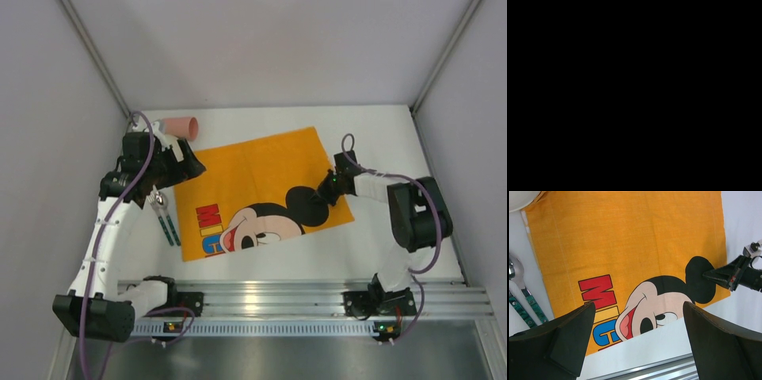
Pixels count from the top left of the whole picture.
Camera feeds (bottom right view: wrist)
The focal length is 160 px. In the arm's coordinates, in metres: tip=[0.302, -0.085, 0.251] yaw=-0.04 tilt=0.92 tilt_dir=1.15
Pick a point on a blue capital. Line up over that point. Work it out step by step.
Blue capital: at (604, 338)
Spot straight below the gripper: (595, 290)
Offset right in the image ≈ 0.021 m
Offset up in the image ≈ -0.117 m
Image right, in the arm's axes = (cos(yaw), sin(yaw)) = (cos(-0.04), sin(-0.04)) = (0.999, -0.040)
Image up, in the arm's axes = (-sin(yaw), cos(yaw)) = (0.040, 0.999)
Move = offset right × image right + offset up × image up = 0.021 × (0.999, -0.040) + (-0.117) × (0.040, 0.999) = (0.016, -0.118) m
Goal = tip + move = (0.302, -0.085) + (0.016, -0.118) = (0.318, -0.203) m
Distance to move = √(0.016² + (-0.118)²) = 0.119 m
Lined up before the move (within 0.02 m)? 0.119 ≥ 0.02, so no
